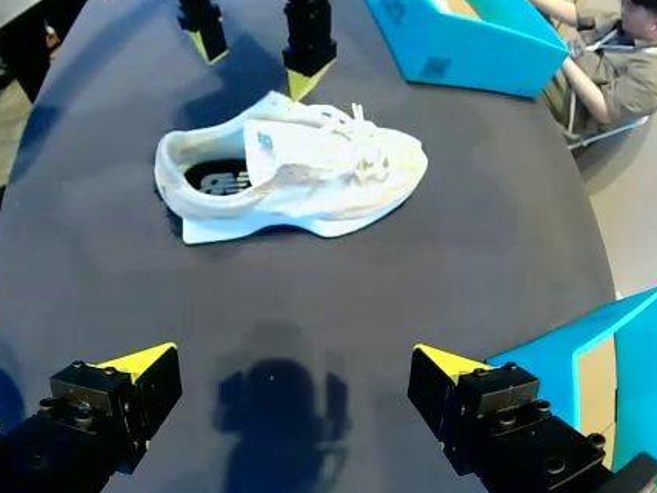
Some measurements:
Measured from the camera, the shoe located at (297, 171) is 256 mm away.
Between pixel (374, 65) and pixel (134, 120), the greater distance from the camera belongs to pixel (374, 65).
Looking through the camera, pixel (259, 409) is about 292 mm away.
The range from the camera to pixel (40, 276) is 284 mm.
